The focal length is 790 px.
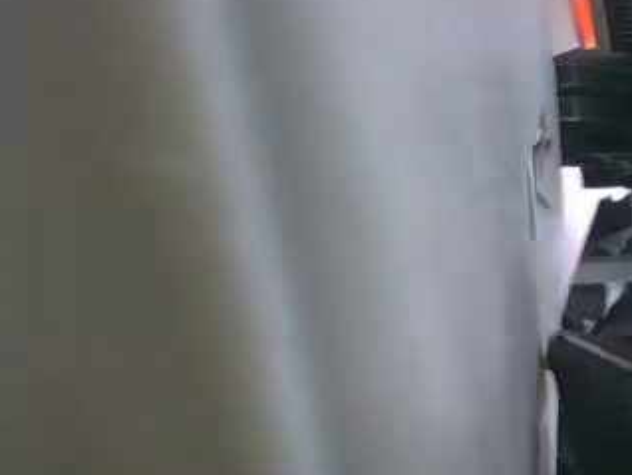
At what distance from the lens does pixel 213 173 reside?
0.061 meters

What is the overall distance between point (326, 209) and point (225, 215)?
0.047 feet

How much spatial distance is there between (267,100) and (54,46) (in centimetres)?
1.8

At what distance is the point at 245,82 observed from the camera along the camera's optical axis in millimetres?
65

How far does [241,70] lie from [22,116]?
1.8 cm

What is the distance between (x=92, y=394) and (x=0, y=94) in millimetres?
24

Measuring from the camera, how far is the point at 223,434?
0.060 metres

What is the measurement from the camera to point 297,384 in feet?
0.211

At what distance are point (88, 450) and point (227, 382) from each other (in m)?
0.012

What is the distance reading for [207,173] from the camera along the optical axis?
6.1 cm

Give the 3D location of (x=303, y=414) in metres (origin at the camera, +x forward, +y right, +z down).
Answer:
(0.065, -0.001, 0.015)

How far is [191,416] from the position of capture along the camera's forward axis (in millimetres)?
60

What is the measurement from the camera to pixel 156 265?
60 millimetres

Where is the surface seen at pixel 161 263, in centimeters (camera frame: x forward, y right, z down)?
(6.0, -1.2, 0.2)

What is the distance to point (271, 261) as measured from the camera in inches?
2.52

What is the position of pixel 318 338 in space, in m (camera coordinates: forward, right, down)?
(0.068, 0.000, 0.009)

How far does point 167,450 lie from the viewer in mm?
60

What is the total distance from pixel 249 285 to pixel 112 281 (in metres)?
0.011
